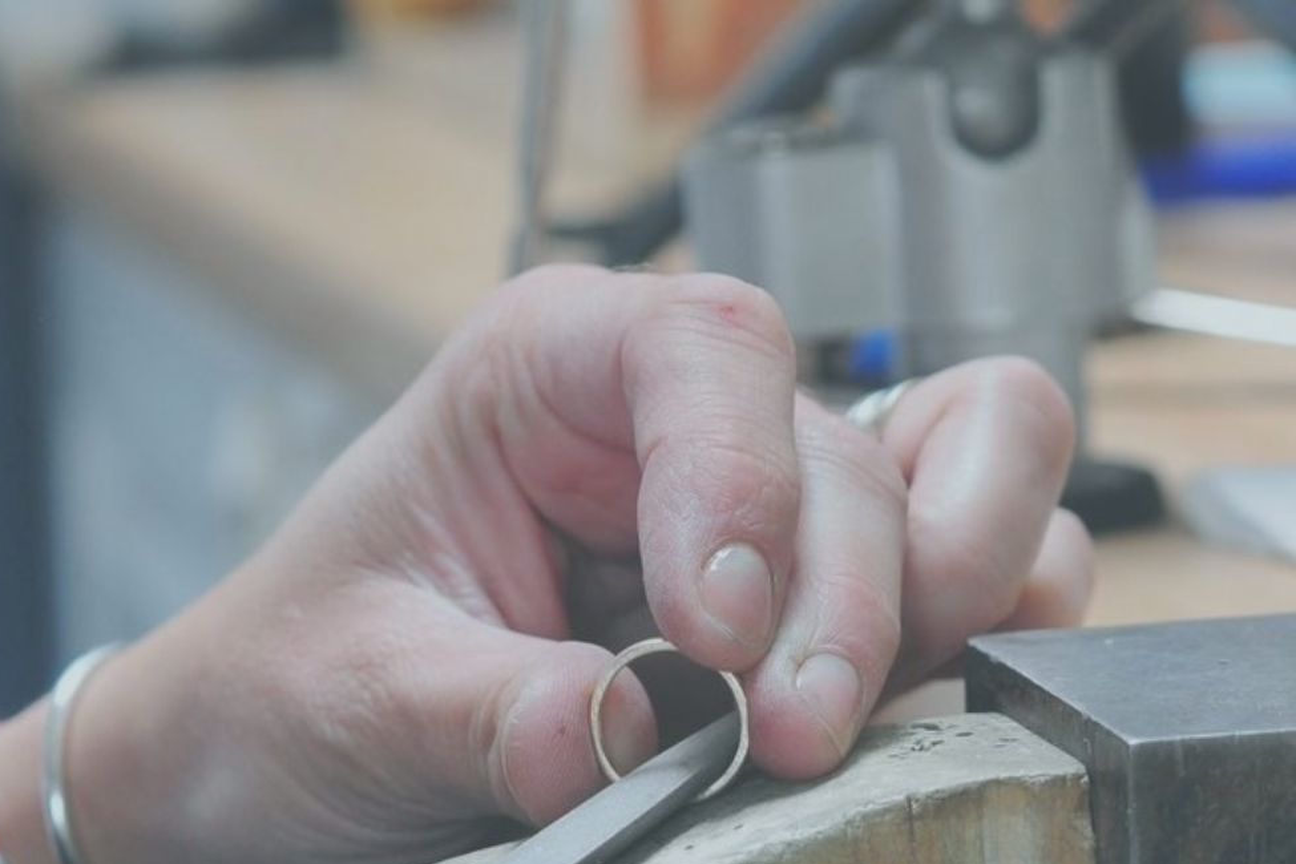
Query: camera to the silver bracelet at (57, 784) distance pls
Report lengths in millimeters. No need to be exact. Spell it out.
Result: six hundred forty-four millimetres
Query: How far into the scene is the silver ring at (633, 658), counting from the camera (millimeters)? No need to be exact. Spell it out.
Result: five hundred eight millimetres
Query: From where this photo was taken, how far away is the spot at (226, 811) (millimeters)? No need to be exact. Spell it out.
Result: six hundred twenty-one millimetres
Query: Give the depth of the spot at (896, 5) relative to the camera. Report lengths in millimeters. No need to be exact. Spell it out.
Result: seven hundred seventy-six millimetres
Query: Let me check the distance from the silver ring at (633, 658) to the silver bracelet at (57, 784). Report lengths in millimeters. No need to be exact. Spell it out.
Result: one hundred sixty-four millimetres
